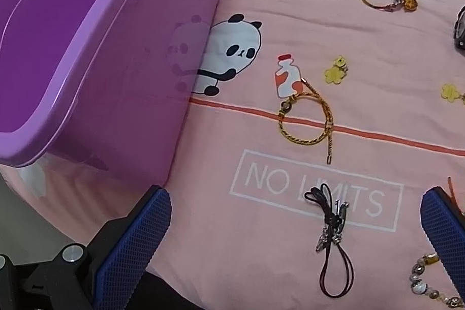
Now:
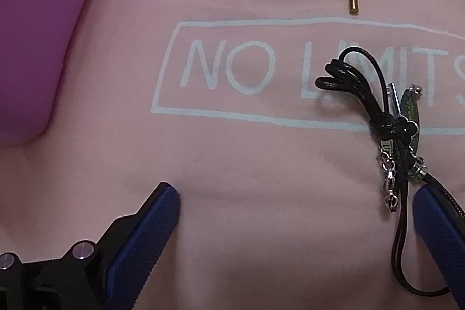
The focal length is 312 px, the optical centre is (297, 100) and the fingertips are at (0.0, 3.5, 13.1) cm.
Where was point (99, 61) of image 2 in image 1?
[199, 157]
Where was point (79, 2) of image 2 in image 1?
[182, 113]
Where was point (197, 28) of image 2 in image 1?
[254, 155]
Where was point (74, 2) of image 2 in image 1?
[179, 113]
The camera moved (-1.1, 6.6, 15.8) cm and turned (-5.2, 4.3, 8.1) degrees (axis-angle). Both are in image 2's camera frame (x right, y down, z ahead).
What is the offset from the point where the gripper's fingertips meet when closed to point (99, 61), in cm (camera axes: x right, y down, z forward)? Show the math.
Same point in image 1: (199, 157)
Lens distortion: too large to triangulate
Estimated depth ≈ 13.7 cm
Right of the camera ≈ -10.2 cm
Down from the camera ≈ -2.0 cm
From the fingertips = (right, down, depth) − fingertips = (-10.2, -2.0, 13.7) − (0.0, 3.5, 13.1) = (-10.2, -5.5, 0.6) cm
Would the fingertips close on that exact spot? no
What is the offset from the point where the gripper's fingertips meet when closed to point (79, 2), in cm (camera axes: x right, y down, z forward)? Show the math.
Same point in image 1: (182, 113)
Lens distortion: too large to triangulate
Estimated depth ≈ 14.9 cm
Right of the camera ≈ -13.2 cm
Down from the camera ≈ -6.0 cm
From the fingertips = (right, down, depth) − fingertips = (-13.2, -6.0, 14.9) − (0.0, 3.5, 13.1) = (-13.2, -9.5, 1.8) cm
Would the fingertips close on that exact spot? no
